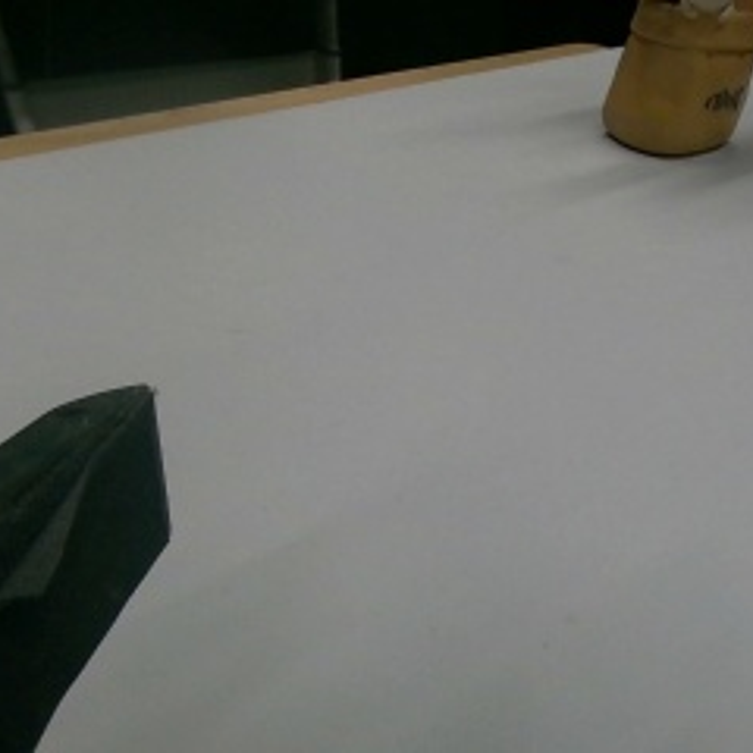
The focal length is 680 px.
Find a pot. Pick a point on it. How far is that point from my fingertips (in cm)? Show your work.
Where the fingertips would meet: at (489, 422), depth ≈ 11.4 cm
Pot: at (685, 80), depth ≈ 37.5 cm
Forward = object depth − fingertip depth = 37.5 − 11.4 = 26.1 cm
Right of the fingertips ≈ 13.1 cm
Down from the fingertips ≈ -17.2 cm
Straight-line distance = √(forward² + right² + down²) = √(26.1² + 13.1² + (-17.2)²) = 33.9 cm
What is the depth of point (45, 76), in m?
1.456
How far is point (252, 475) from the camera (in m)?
0.192
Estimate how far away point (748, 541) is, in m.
0.183
